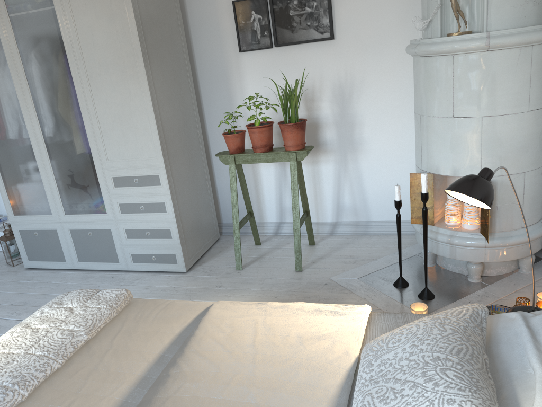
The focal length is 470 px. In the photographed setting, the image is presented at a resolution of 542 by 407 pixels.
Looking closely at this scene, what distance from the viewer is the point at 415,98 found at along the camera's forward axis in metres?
2.68

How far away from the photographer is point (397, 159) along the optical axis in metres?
3.32

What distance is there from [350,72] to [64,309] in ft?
7.79

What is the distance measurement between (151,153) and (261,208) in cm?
107

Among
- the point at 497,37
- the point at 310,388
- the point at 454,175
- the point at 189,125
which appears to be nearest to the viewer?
the point at 310,388

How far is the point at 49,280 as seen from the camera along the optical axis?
346 cm

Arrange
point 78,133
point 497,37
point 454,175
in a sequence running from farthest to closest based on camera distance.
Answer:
1. point 78,133
2. point 454,175
3. point 497,37

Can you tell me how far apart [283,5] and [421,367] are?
278cm

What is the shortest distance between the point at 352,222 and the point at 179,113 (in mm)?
1502

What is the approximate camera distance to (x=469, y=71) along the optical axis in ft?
7.57

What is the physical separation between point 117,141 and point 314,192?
1465 mm

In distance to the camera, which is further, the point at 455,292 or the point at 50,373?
the point at 455,292

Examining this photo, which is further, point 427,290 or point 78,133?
point 78,133

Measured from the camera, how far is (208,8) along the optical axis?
3.33 m

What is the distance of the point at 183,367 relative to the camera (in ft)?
4.28

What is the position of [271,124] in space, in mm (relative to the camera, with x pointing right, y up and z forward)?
(2, 558, 2983)

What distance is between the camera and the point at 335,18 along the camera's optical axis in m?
3.12

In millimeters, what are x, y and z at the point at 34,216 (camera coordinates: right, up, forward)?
(-1763, -32, 3501)

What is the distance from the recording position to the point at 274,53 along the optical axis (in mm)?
3310

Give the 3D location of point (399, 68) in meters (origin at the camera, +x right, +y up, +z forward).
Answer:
(0.85, 0.95, 3.11)

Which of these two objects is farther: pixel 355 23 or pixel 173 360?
pixel 355 23

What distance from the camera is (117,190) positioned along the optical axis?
3.20m

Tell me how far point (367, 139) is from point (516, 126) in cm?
113
